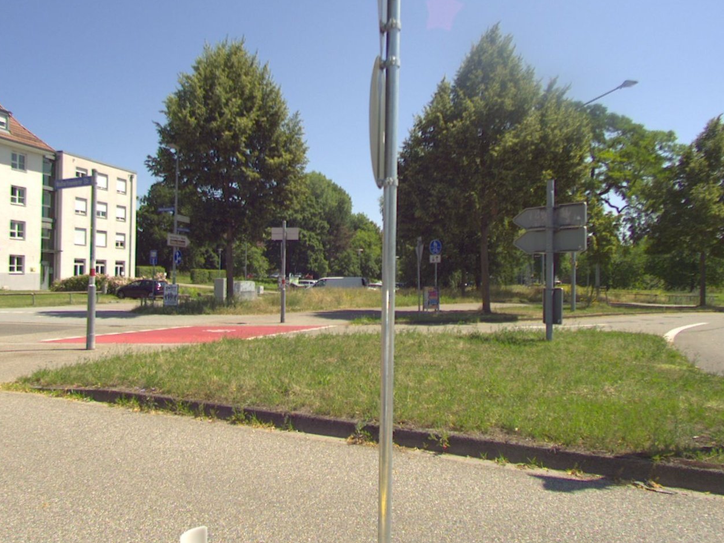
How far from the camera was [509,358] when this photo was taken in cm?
996

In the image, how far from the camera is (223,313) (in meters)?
23.2

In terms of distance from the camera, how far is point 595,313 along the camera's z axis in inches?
1087

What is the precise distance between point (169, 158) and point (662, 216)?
102 feet

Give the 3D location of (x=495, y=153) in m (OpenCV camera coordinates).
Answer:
(4.92, -4.29, 22.28)

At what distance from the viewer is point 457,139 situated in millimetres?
23554

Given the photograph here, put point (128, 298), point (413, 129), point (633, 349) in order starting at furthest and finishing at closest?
point (128, 298)
point (633, 349)
point (413, 129)

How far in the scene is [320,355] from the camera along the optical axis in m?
9.66

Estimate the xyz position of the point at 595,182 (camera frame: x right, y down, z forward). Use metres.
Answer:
(15.15, -5.73, 39.99)

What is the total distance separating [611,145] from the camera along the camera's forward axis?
153ft

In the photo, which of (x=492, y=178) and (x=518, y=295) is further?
(x=518, y=295)

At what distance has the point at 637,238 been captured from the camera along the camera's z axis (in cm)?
3897

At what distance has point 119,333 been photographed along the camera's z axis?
15.3 metres

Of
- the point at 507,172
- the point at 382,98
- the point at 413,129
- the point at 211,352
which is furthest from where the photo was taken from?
the point at 507,172

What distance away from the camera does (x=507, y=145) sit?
868 inches

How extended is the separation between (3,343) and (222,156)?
13.0 m

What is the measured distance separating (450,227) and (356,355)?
47.6ft

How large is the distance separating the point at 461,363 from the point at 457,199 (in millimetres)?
14994

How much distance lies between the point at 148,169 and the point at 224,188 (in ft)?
11.2

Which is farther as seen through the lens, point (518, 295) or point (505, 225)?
point (518, 295)

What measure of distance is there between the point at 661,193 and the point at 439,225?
2146cm

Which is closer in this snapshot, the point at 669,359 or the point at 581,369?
the point at 581,369

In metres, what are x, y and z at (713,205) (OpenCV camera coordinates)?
(19.43, -3.63, 34.79)
